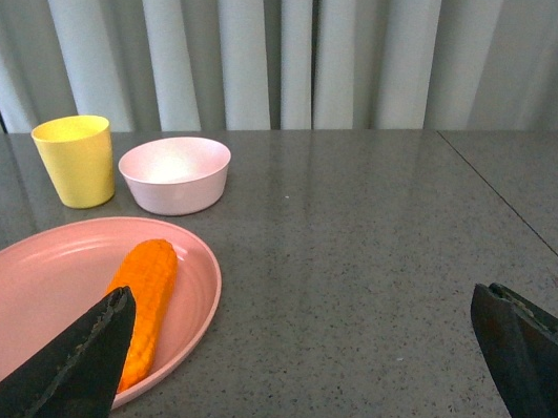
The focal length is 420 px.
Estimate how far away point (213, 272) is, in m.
0.315
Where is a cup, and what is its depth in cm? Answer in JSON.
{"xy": [75, 160], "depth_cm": 41.5}
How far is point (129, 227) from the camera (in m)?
0.382
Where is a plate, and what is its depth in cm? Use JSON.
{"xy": [16, 301], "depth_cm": 32.2}
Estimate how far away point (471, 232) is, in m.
0.408
